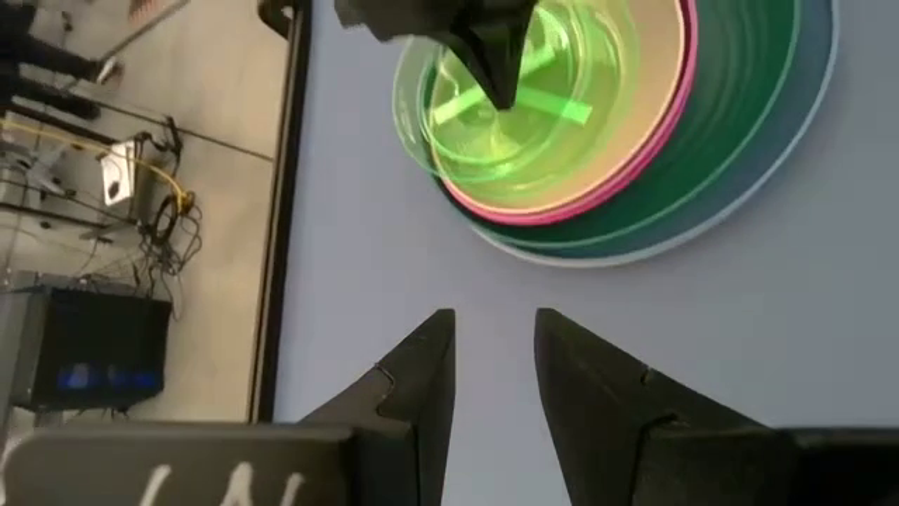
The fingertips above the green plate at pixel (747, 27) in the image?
no
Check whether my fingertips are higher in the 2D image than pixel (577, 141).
no
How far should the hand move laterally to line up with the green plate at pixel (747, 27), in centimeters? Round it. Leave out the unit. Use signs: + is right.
+16
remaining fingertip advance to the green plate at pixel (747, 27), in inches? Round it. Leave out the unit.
7
